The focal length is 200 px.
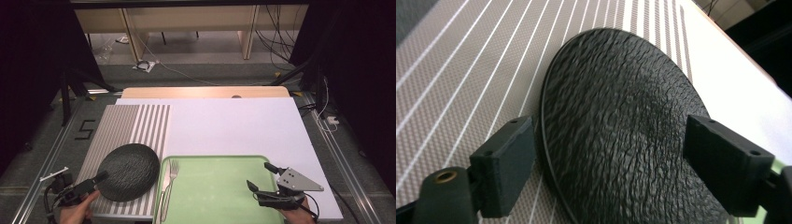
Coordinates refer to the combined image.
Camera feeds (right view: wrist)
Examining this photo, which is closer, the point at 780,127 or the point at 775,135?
the point at 775,135

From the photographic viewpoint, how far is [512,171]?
72mm

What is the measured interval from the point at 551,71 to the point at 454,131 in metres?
0.068

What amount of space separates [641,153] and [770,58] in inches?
58.11

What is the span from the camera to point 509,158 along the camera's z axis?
0.229ft

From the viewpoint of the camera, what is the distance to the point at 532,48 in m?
0.162

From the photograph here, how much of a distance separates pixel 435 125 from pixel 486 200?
67 mm

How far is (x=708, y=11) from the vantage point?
1.578 m

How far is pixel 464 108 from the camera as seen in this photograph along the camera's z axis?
11.7 centimetres

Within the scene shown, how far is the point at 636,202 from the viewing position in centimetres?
15.1

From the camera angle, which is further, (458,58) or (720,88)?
(720,88)

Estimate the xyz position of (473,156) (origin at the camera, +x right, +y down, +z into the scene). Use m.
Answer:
(-0.037, 0.014, 0.062)

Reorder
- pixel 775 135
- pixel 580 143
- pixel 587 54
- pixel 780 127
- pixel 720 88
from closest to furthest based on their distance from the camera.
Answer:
pixel 580 143
pixel 587 54
pixel 720 88
pixel 775 135
pixel 780 127

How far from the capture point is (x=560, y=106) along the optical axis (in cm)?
13.8

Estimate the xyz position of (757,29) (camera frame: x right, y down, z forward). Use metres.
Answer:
(1.043, -0.531, 1.287)

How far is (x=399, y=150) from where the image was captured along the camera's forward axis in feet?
0.313

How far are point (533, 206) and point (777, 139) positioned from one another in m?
0.546
